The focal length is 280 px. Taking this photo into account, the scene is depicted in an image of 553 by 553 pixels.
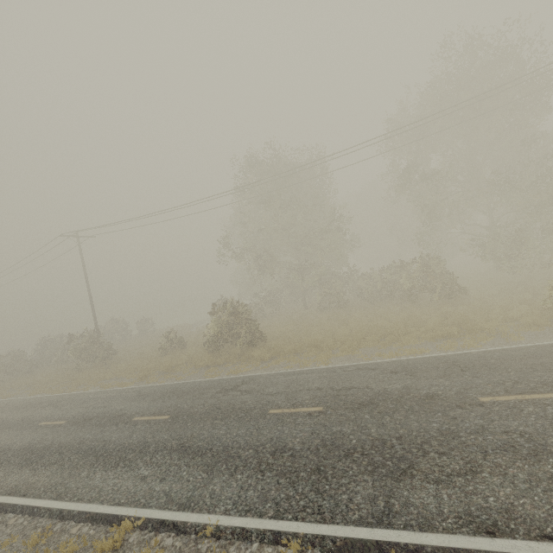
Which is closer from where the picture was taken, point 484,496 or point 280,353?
point 484,496

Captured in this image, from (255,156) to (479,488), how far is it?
23.7 meters

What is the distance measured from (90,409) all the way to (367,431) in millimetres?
13120

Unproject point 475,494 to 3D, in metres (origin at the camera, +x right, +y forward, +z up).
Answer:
(3.35, 4.64, -3.66)

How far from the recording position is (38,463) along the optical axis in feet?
30.2

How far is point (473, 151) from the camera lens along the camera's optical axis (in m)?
21.7

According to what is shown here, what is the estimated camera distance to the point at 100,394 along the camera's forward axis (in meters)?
15.5

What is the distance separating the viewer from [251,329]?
17.5m

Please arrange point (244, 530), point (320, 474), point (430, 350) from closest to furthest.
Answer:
point (244, 530), point (320, 474), point (430, 350)

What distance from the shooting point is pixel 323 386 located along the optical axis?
983 cm

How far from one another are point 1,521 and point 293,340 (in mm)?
12862

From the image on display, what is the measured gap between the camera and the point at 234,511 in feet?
18.1

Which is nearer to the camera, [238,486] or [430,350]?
[238,486]

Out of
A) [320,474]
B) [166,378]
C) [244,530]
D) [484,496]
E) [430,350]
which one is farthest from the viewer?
[166,378]

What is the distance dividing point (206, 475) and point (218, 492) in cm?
71

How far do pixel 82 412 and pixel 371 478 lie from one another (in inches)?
533

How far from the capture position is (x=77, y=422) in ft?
39.1

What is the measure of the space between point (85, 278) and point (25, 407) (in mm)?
11739

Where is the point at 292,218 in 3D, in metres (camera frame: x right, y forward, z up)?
(1.46, 25.19, 5.31)

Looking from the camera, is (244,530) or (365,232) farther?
(365,232)

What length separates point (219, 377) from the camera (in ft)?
46.7

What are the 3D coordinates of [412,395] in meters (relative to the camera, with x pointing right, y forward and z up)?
(3.90, 7.92, -3.40)
